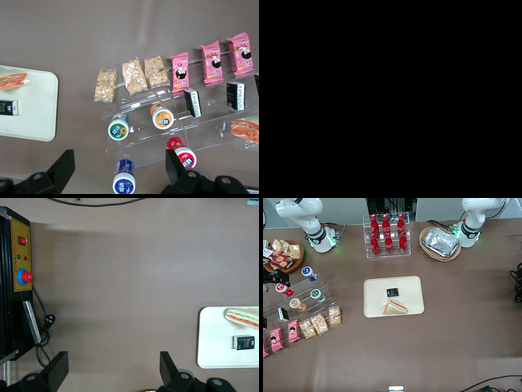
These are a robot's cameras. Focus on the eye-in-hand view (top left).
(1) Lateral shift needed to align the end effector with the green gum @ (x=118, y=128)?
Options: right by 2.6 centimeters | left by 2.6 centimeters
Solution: left by 2.6 centimeters
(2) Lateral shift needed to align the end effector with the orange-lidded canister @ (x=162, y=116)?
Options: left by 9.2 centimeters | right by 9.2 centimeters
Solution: right by 9.2 centimeters
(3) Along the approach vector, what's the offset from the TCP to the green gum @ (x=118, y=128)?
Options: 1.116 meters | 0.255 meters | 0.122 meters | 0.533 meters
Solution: 0.255 meters
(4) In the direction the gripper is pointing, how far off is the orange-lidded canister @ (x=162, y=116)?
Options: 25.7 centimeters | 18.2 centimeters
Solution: 25.7 centimeters
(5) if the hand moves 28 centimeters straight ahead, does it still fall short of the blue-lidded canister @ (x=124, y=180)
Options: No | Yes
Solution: No
